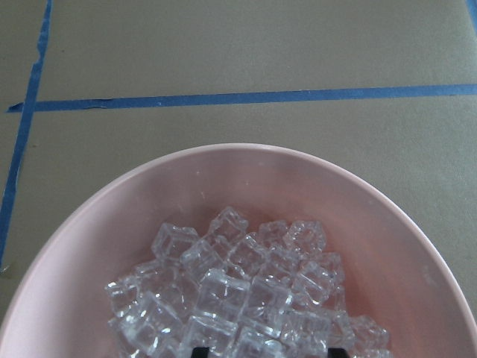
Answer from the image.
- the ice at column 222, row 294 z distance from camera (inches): 7.7
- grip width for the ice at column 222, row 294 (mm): 25
